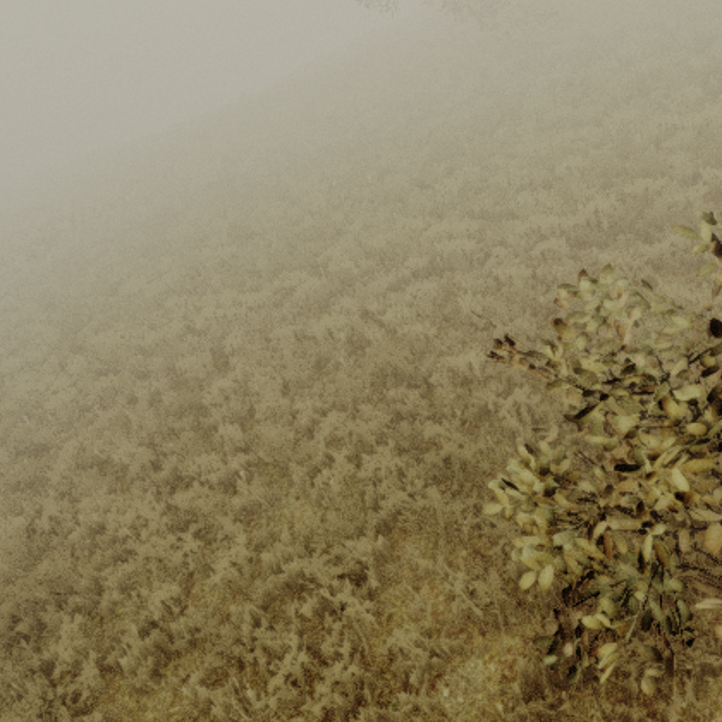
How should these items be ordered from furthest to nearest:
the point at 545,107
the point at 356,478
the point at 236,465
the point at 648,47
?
1. the point at 648,47
2. the point at 545,107
3. the point at 236,465
4. the point at 356,478

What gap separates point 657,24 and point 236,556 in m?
17.3

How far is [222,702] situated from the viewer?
4.79 metres

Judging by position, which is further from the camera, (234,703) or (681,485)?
(234,703)

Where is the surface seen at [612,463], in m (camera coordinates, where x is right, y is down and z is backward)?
(1.38, 0.56, -3.32)

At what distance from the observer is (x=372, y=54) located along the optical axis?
28.3 m

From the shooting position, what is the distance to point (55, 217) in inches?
997

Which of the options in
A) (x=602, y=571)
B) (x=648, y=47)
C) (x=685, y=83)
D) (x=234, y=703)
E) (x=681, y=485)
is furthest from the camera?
(x=648, y=47)

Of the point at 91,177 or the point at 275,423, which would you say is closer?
the point at 275,423

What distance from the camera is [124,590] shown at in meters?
6.37

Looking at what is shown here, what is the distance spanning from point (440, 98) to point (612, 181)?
10027mm

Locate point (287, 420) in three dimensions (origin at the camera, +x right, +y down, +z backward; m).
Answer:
(-1.02, 0.78, -7.40)

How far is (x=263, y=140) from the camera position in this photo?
827 inches

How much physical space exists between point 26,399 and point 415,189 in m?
9.28

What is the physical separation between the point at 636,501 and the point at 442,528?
2867mm

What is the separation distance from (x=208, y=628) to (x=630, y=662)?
347 cm

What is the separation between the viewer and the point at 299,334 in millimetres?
9271

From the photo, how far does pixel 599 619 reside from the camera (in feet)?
10.0

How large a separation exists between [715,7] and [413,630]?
16949 millimetres

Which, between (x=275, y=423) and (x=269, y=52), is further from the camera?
(x=269, y=52)

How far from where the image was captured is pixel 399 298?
342 inches

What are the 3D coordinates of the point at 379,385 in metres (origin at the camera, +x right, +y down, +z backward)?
(0.20, 0.31, -7.46)
